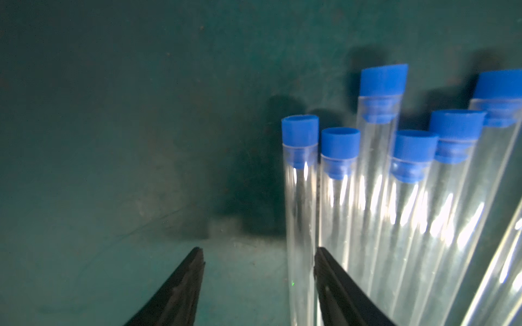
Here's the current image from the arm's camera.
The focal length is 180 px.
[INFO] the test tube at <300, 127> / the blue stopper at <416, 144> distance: 2 inches
